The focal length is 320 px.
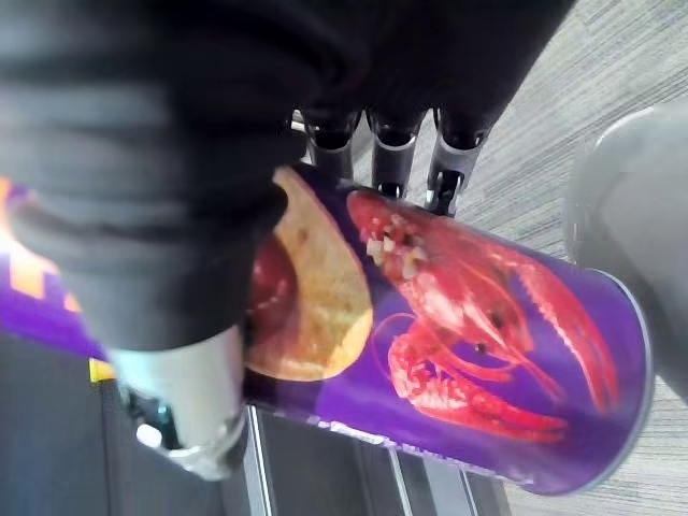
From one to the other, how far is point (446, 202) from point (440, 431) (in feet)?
0.287

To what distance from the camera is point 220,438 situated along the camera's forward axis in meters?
0.076

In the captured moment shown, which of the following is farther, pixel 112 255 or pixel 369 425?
pixel 369 425

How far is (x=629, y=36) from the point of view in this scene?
1.601 feet

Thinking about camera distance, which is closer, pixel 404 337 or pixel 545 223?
pixel 404 337

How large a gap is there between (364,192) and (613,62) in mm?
671

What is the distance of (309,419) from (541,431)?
64 millimetres

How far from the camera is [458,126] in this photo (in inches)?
3.73

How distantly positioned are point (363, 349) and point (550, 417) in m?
0.054

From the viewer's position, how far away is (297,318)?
0.282 feet

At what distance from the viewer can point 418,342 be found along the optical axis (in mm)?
87

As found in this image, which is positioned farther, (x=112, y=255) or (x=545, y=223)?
(x=545, y=223)

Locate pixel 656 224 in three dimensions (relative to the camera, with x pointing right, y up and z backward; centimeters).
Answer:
(12.7, 1.8, -12.6)

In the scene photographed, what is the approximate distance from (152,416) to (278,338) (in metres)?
0.032

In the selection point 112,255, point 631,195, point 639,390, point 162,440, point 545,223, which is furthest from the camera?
point 545,223

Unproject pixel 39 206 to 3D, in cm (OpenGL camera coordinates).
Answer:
(-4.4, 1.0, -4.8)

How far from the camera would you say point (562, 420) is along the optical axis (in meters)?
0.088

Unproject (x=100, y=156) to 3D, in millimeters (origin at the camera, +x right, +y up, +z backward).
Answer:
(-31, 15, -42)

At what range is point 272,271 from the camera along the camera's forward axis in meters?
0.085

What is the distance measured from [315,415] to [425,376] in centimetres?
3.2

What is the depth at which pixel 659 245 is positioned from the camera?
4.90 inches

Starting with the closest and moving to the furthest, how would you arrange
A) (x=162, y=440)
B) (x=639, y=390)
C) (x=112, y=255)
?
1. (x=112, y=255)
2. (x=162, y=440)
3. (x=639, y=390)

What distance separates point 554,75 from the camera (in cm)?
57.1
